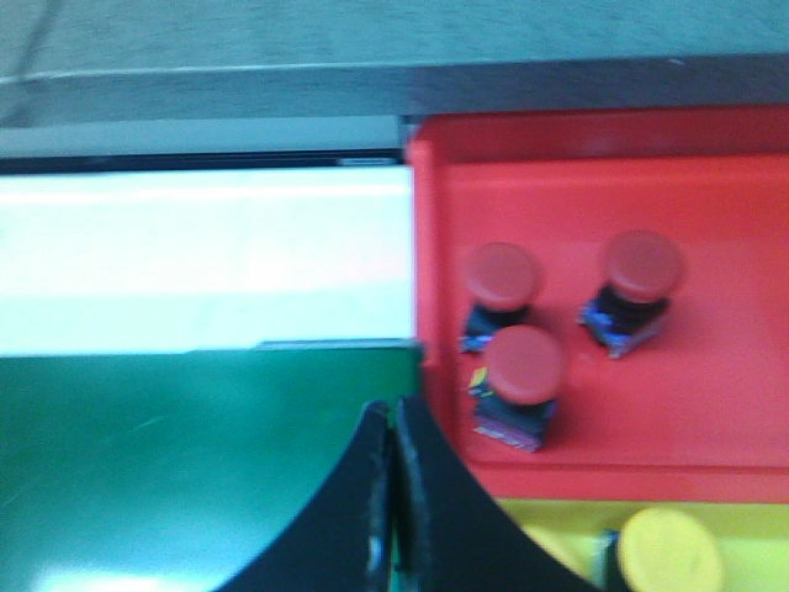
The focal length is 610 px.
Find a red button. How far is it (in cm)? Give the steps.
Position in the image: (502, 274)
Edge pixels: (465, 277), (541, 277)
Size in the image = 541 - 465 = 76 px
Real size ≈ 3.7 cm
Depth = focal length * real size / size in the image = 610 * 3.7 / 76 = 29.7 cm
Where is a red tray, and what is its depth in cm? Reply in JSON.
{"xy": [678, 419], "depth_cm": 32.9}
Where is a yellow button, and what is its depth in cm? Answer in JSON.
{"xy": [667, 551], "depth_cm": 23.1}
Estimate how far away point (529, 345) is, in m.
0.274
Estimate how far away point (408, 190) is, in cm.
42.8
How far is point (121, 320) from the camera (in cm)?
38.8
